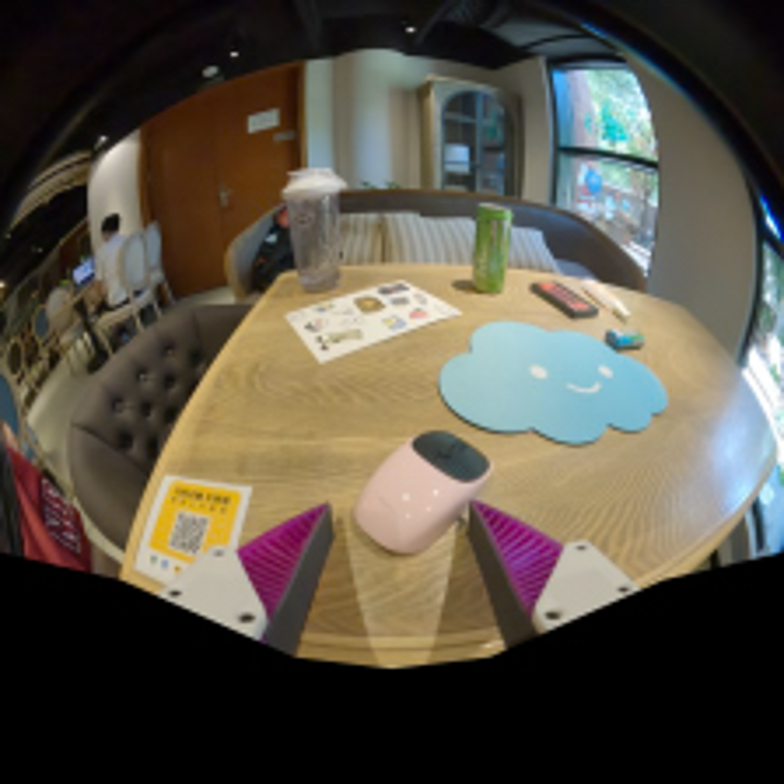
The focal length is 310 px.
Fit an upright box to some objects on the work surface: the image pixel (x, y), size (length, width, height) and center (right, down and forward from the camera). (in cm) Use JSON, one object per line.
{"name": "pink computer mouse", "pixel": [418, 491], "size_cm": [9.3, 5.6, 3.4], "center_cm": [2.2, 6.7, 19.5]}

